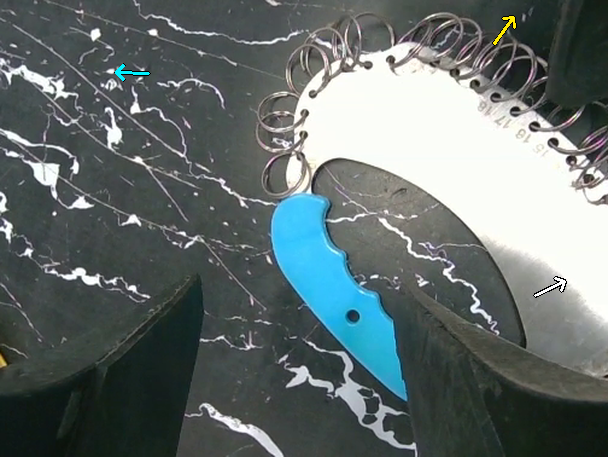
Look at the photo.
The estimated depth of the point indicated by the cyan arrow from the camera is 10 inches.
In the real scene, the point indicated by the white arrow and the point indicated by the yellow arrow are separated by 4 inches, point to point.
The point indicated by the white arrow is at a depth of 7 inches.
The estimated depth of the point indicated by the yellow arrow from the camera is 8 inches.
